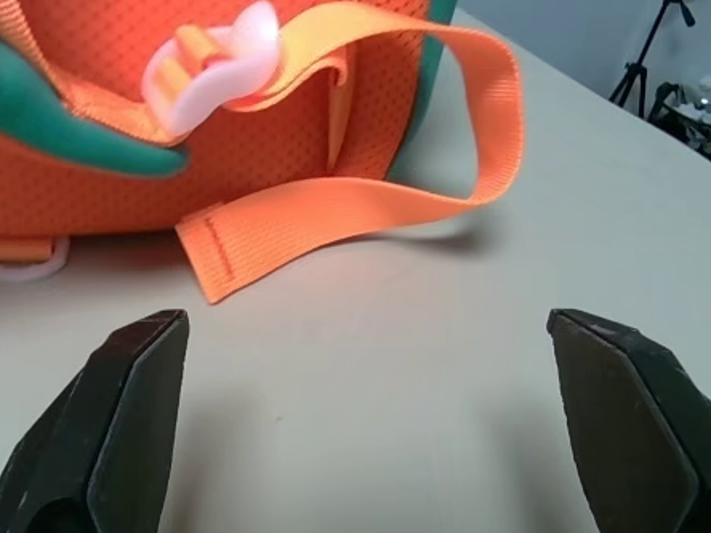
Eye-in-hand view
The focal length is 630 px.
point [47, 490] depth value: 0.073 m
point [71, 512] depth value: 0.073 m
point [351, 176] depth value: 0.208 m
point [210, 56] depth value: 0.145 m
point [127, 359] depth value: 0.097 m
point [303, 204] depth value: 0.202 m
